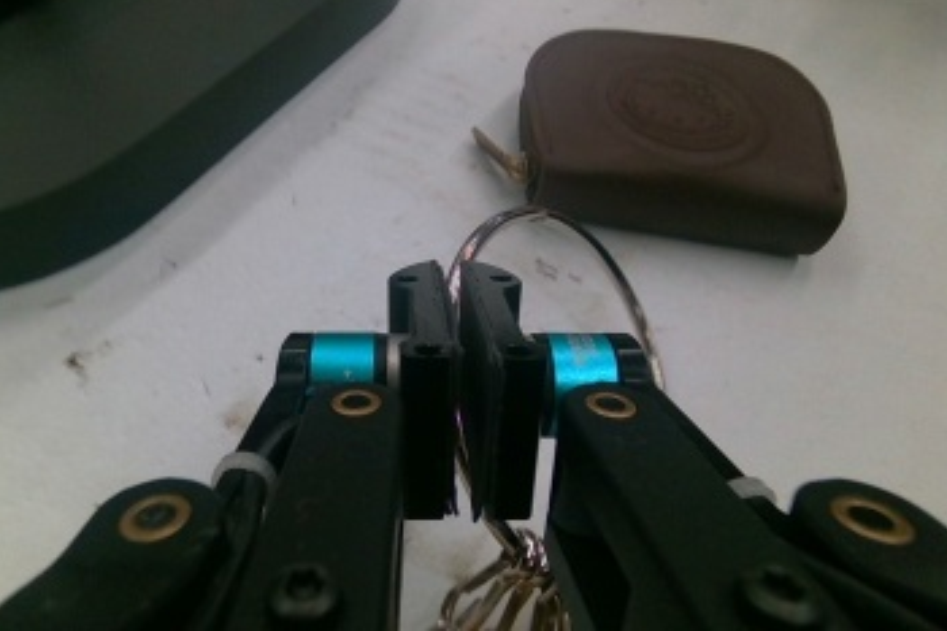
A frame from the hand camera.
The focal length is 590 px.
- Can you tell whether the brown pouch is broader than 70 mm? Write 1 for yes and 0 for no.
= 1
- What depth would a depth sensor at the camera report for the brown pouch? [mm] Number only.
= 190
